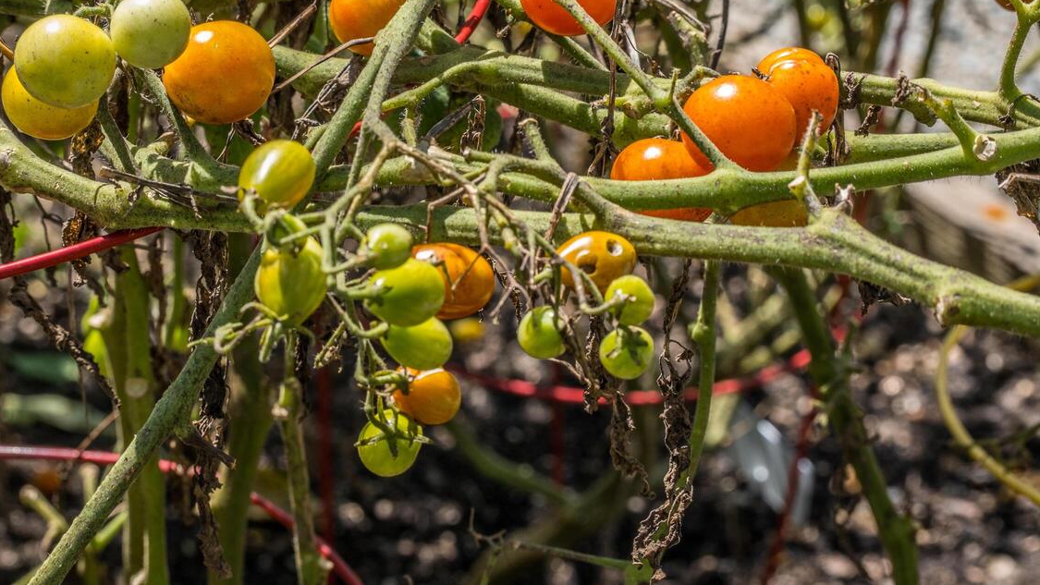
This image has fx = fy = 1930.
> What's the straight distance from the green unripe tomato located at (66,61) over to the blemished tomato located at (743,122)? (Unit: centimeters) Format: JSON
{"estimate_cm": 16.8}
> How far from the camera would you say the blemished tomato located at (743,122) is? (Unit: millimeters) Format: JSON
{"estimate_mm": 484}
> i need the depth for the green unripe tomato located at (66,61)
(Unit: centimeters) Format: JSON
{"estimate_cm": 46.2}
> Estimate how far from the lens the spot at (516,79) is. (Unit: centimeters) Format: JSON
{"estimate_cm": 54.0}
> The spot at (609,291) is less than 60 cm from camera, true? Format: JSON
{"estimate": true}
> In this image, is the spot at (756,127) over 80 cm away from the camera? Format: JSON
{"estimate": false}
